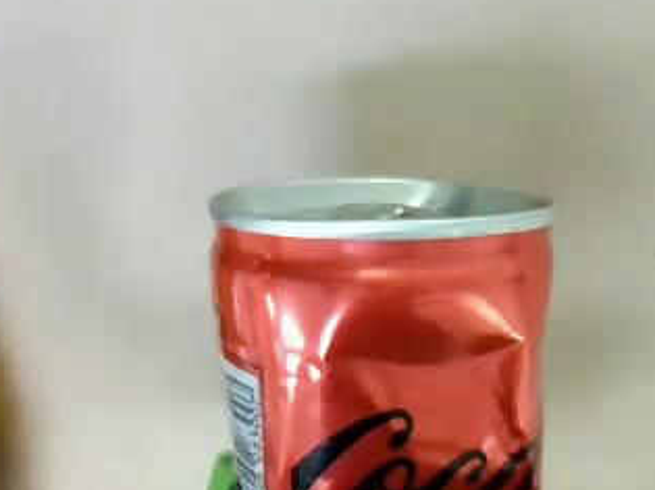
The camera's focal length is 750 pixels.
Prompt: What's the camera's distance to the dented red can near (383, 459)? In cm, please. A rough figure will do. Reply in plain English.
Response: Seen from the camera, the dented red can near (383, 459) lies at a depth of 10 cm.

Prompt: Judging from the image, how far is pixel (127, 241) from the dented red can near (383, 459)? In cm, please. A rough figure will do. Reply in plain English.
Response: A string stretched from pixel (127, 241) to the dented red can near (383, 459) would measure 10 cm.

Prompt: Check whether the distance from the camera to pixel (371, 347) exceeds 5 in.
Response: No.

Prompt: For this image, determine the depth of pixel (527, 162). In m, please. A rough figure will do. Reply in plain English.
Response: The camera sees pixel (527, 162) at a depth of 0.15 m.

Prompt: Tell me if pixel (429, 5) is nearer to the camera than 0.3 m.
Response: Yes.

